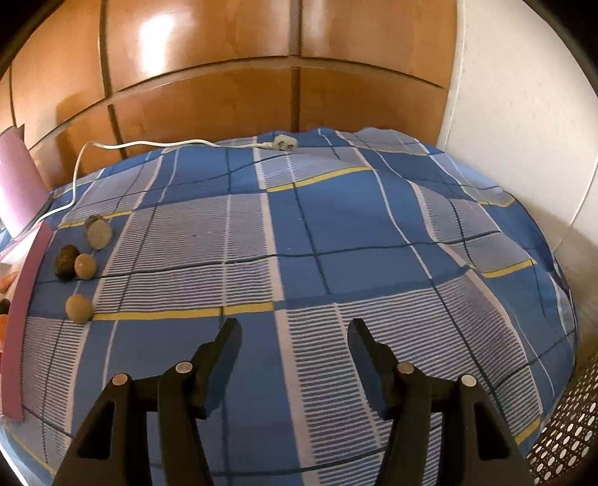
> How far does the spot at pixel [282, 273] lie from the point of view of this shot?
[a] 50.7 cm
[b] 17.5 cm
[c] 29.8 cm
[b] 17.5 cm
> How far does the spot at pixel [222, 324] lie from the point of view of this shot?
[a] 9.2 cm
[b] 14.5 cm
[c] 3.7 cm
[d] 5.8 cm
[b] 14.5 cm
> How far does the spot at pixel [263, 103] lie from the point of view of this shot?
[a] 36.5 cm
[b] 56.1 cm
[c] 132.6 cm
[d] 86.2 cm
[a] 36.5 cm
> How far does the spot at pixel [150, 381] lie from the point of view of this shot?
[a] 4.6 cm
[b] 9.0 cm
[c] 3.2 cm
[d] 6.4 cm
[d] 6.4 cm
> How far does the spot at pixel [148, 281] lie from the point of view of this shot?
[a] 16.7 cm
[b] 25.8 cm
[a] 16.7 cm
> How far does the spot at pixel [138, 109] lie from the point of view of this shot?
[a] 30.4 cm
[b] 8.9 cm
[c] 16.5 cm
[a] 30.4 cm
